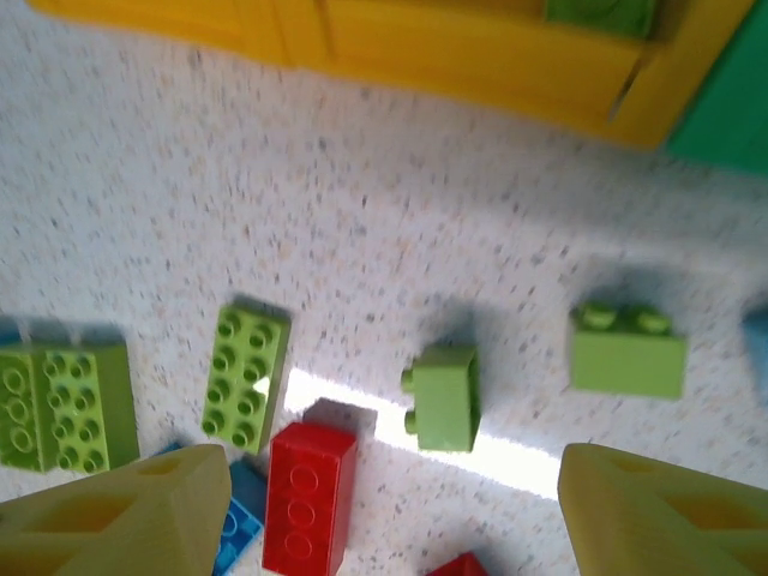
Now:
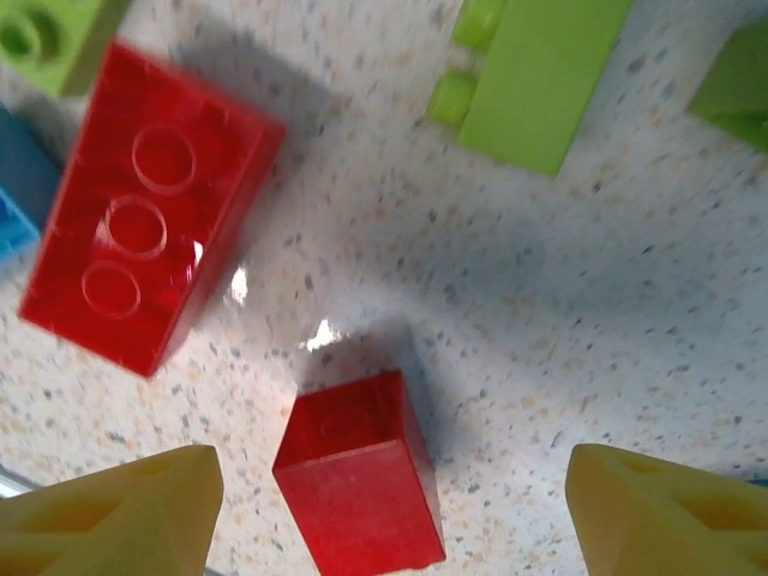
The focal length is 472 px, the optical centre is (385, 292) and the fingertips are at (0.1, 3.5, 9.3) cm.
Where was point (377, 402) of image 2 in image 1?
[461, 572]
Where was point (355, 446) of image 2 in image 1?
out of view
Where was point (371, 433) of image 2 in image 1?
out of view
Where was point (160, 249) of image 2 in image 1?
[313, 521]
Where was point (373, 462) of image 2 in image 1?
out of view
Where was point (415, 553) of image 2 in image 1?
out of view
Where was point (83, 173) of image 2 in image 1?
[273, 495]
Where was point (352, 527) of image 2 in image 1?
out of view
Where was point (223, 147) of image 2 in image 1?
[326, 465]
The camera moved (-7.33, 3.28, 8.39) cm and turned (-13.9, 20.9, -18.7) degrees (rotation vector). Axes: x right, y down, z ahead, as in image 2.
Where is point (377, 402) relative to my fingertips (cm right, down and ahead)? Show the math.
Same point in image 1: (461, 572)
Lens distortion: small
Corrected for the turn = (461, 572) rotated by (13.9, -20.9, 18.7) degrees = (219, 424)
Disparity in x = 219 - 377 = -158 px
Pixels from centre = 219 - 385 = -166 px
Depth = (focal length * move right - pixels from centre * move ahead) / disparity = (472 * (-7.33) - (-166) * 8.39) / (-158) = (-3459.76 - (-1392.74)) / (-158) = -2067.02 / (-158) = 13.1 cm
Right of the camera = (x - centre x) * depth / focal length = (377 - 385) * 13.1 / 472 = -0.2 cm
Down from the camera = (y - centre y) * depth / focal length = (402 - 292) * 13.1 / 472 = 3.1 cm
Offset = (right, down, depth) - fingertips = (-0.2, 3.1, 13.1) - (0.1, 3.5, 9.3) = (-0.3, -0.4, 3.8) cm
If I closed now, would that point be between the fingertips? no
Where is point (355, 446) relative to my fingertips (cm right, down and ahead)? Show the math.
Same point in image 1: out of view, so can't triangulate
Depth ~ 10.8 cm
Right of the camera = (x - centre x) * depth / focal length = (355 - 385) * 10.8 / 472 = -0.7 cm
Down from the camera = (y - centre y) * depth / focal length = (446 - 292) * 10.8 / 472 = 3.5 cm
Offset = (right, down, depth) - fingertips = (-0.7, 3.5, 10.8) - (0.1, 3.5, 9.3) = (-0.8, 0.0, 1.5) cm
If I closed now, would that point be between the fingertips? maybe
